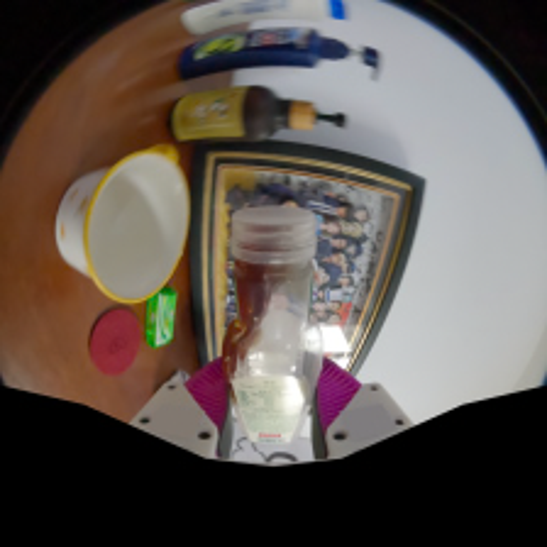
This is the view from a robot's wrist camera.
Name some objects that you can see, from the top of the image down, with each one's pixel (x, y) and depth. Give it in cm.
1. brown pump bottle: [252, 113]; 16.3 cm
2. framed group photo: [365, 211]; 28.5 cm
3. white pot with yellow rim: [123, 225]; 14.7 cm
4. green box: [162, 306]; 24.6 cm
5. red round coaster: [115, 335]; 18.4 cm

